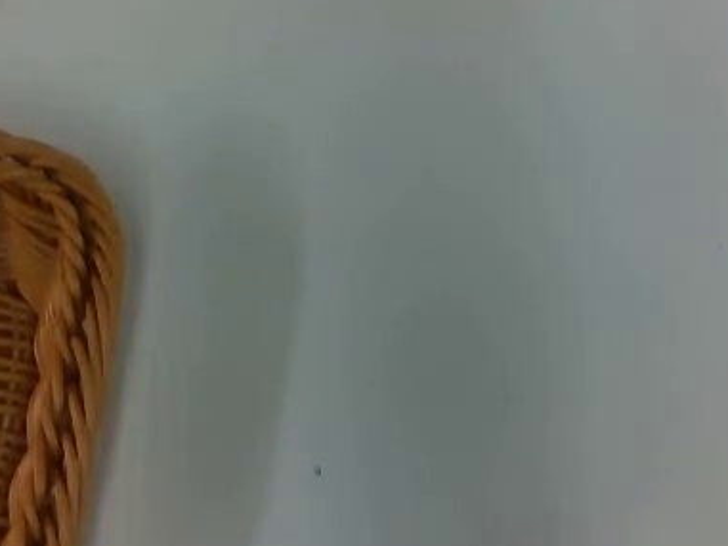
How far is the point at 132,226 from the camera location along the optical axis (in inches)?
15.04

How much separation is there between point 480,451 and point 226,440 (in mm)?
80

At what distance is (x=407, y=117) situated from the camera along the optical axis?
0.398 m

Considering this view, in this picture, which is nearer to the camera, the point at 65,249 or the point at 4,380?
the point at 65,249

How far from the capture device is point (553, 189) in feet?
1.291

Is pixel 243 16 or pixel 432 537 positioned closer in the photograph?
pixel 432 537

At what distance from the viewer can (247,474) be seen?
36.0 cm

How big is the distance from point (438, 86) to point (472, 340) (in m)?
0.090

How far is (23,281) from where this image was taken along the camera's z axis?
0.355 meters

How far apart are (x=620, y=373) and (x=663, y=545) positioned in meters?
0.055

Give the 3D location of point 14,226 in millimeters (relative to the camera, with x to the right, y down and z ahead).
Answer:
(-101, -14, 332)

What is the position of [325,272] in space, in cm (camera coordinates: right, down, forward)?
(-1.2, 0.0, 38.1)

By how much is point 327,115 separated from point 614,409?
0.444 ft

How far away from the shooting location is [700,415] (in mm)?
373

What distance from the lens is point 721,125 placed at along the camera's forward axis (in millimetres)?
403

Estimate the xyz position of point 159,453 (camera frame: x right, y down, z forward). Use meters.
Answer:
(-0.064, 0.057, 0.360)

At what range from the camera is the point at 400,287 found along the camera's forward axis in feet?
1.249

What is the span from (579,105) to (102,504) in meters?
0.206

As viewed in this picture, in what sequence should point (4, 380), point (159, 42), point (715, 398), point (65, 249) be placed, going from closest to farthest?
point (65, 249), point (4, 380), point (715, 398), point (159, 42)

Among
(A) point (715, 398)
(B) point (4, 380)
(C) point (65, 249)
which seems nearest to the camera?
(C) point (65, 249)

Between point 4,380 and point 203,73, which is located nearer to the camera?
point 4,380

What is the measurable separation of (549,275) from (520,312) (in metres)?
0.016

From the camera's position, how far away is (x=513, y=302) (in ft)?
1.250
